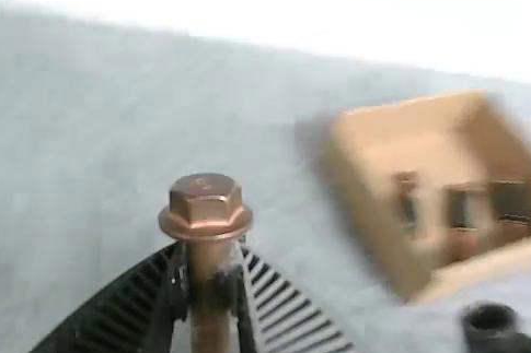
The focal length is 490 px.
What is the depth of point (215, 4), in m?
0.505
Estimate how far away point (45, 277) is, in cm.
33.5
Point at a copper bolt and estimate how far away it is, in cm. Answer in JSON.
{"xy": [206, 216], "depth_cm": 11.3}
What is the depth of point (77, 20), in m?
0.497
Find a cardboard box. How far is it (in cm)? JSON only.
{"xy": [454, 138], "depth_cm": 45.5}
